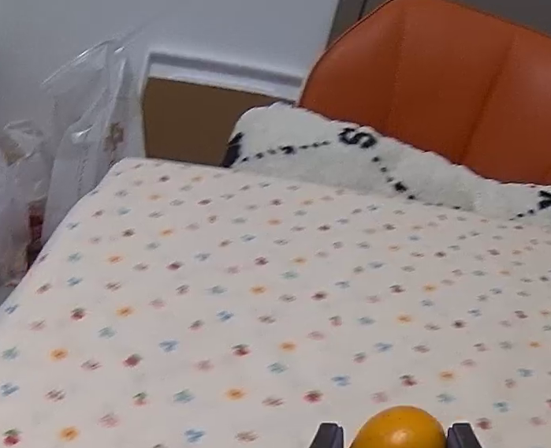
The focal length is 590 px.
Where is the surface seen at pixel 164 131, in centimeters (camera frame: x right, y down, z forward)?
(-32.1, -26.5, 164.6)

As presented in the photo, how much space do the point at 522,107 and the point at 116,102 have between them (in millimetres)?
1045

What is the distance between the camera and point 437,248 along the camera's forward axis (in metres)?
0.439

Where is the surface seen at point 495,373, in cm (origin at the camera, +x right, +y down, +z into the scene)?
(12.6, 8.6, 31.5)

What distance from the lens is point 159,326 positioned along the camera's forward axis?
0.996 ft

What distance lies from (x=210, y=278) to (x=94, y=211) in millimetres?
105

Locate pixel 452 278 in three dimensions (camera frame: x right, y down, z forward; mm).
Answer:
(125, 38, 402)

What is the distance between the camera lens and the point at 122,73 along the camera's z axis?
1.464 meters

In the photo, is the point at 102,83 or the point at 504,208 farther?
the point at 102,83

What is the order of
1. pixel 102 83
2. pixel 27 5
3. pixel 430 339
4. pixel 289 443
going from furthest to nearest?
1. pixel 27 5
2. pixel 102 83
3. pixel 430 339
4. pixel 289 443

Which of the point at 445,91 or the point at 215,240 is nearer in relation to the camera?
the point at 215,240

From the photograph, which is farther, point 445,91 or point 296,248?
point 445,91

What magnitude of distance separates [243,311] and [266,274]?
0.043 meters

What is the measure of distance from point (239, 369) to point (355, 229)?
18.6 cm

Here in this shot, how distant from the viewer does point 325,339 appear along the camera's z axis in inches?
12.56

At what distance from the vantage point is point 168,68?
5.400 feet

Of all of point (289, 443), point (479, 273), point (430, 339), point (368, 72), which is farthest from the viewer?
point (368, 72)

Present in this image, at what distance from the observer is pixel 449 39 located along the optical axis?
816 millimetres

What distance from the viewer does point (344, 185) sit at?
74.4cm

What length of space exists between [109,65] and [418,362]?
4.334ft

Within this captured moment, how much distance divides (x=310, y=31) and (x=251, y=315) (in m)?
1.439

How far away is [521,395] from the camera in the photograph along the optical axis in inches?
11.86

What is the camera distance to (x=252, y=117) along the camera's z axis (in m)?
0.801
